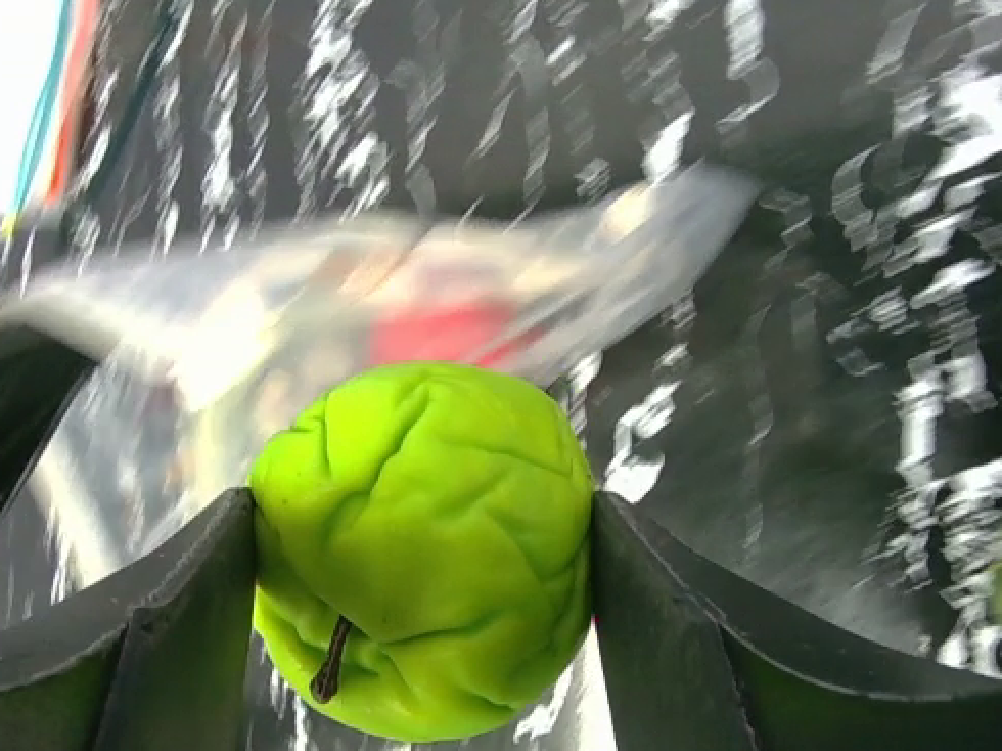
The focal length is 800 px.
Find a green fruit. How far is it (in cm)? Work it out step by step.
Position in the image: (424, 496)
Edge pixels: (421, 365), (421, 741)
Span in pixels = 741 - 365 = 376 px
True span: about 6.5 cm
Depth = focal length * true span / span in pixels = 800 * 6.5 / 376 = 13.8 cm
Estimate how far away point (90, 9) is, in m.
0.661
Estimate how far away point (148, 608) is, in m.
0.089
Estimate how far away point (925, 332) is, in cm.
31.3
